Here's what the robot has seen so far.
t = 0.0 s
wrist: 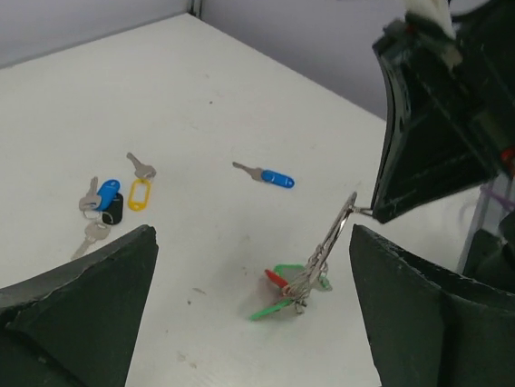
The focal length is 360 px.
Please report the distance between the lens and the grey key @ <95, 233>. Around 38.7 cm.
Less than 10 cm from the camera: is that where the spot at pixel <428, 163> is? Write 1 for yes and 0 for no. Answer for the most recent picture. 0
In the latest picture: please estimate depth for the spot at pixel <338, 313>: Somewhere near 38.9 cm.
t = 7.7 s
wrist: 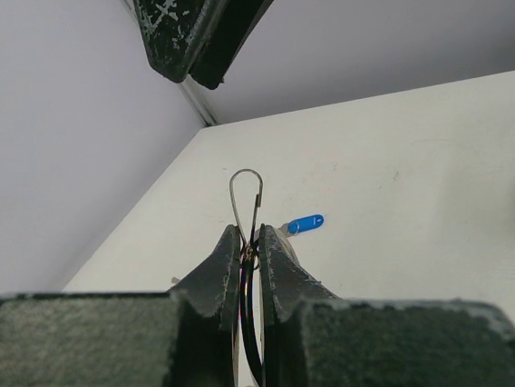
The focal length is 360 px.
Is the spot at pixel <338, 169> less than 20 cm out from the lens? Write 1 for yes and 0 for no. 0
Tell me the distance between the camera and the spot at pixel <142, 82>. It's about 80.2 cm away.
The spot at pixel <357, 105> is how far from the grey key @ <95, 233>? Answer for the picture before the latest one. 57.5 cm
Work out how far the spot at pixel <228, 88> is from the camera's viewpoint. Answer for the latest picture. Around 83.5 cm.
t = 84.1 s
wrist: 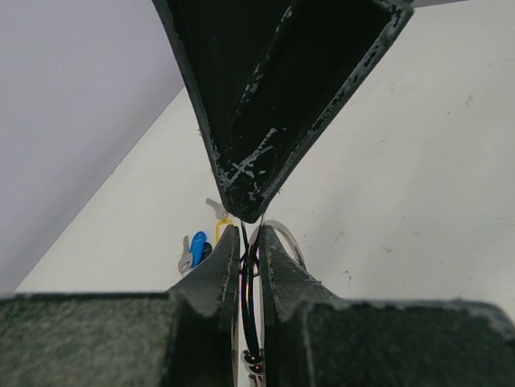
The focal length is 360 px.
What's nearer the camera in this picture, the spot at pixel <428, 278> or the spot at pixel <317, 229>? the spot at pixel <428, 278>
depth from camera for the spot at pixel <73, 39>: 58.6 cm, roughly.
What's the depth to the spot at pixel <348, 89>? Close to 9.4 cm.
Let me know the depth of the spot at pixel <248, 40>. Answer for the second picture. 71.5 cm.
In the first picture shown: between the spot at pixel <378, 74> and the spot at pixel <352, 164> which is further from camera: It would be the spot at pixel <378, 74>.
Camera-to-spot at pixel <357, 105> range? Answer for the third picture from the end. Somewhere near 74.5 cm.
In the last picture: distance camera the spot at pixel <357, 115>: Roughly 45.1 cm from the viewpoint.
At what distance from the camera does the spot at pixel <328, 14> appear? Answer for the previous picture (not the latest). I'd estimate 60.0 cm.
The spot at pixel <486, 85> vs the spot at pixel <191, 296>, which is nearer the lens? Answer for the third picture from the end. Pretty sure it's the spot at pixel <486, 85>.
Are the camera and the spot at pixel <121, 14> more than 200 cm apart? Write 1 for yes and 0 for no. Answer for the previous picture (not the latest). 0
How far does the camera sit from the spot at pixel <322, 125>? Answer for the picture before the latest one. Around 61.8 cm.
